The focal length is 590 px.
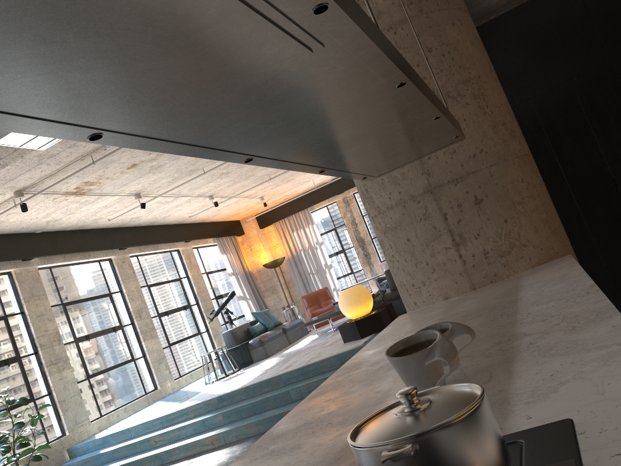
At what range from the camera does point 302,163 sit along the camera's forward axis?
6.79 ft

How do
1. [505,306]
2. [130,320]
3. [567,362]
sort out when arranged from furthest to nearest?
[130,320] > [505,306] > [567,362]

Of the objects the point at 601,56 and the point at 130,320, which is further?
the point at 130,320

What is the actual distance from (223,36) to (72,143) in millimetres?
5996

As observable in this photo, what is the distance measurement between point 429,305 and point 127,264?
8828mm

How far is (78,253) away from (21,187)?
3.18 m

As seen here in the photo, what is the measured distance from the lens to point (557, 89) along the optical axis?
5375 mm

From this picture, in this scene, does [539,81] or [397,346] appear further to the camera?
[539,81]

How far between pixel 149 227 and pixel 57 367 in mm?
3735

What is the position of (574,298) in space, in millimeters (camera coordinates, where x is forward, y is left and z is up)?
(1876, -839, -209)

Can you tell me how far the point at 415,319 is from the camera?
118 inches

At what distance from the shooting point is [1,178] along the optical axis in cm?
655

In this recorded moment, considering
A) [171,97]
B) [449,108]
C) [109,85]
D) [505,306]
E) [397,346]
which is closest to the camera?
[109,85]

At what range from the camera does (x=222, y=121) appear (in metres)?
1.32

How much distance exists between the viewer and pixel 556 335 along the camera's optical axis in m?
1.49

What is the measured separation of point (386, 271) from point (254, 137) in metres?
7.35

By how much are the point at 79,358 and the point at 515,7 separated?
312 inches

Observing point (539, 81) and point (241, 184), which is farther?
point (241, 184)

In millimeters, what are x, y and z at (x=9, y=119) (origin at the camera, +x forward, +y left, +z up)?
(922, 467, 176)

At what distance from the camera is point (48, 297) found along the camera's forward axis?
9294mm

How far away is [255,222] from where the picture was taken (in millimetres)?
15688

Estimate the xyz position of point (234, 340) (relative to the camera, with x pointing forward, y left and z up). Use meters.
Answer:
(10.61, 1.35, -1.91)

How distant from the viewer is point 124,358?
33.7ft
